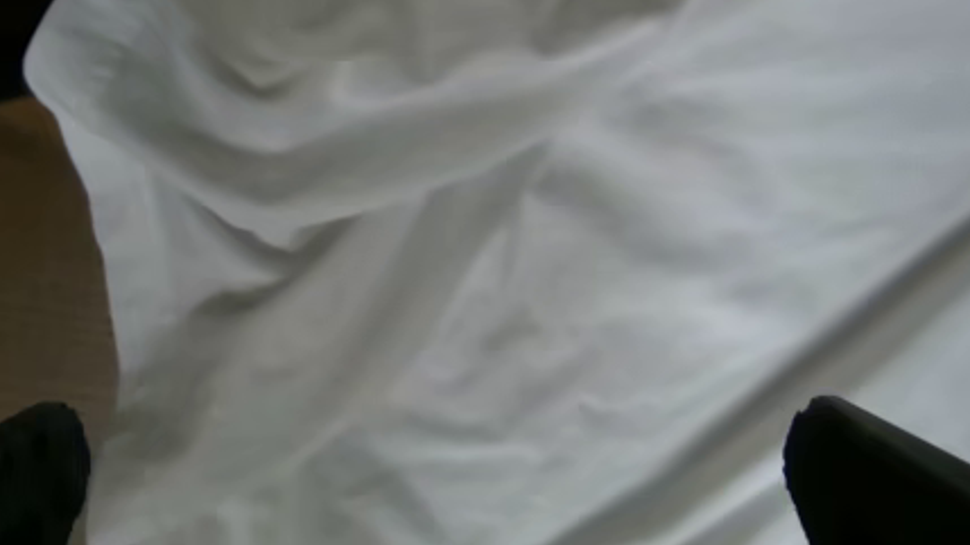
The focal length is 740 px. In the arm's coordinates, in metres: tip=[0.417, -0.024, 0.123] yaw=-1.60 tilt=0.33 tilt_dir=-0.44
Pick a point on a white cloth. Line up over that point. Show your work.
White cloth: pixel (607, 152)
Going straight down, the gripper lands at: (376, 225)
Error right in the picture ≈ 0.070 m
Error up in the picture ≈ 0.023 m
Picture right, in the arm's axes = (cos(yaw), sin(yaw)) = (cos(-1.60), sin(-1.60)) = (-0.029, -1.000)
Picture up, in the arm's axes = (-sin(yaw), cos(yaw)) = (1.000, -0.029)
Move = error right × picture right + error up × picture up = 0.070 × (-0.029, -1.000) + 0.023 × (1.000, -0.029) = (0.021, -0.071) m
Target = tip + move = (0.417, -0.024) + (0.021, -0.071) = (0.438, -0.095) m
Distance to move = √(0.021² + (-0.071)²) = 0.074 m
Already lined up (within 0.02 m)? 0.074 ≥ 0.02, so no
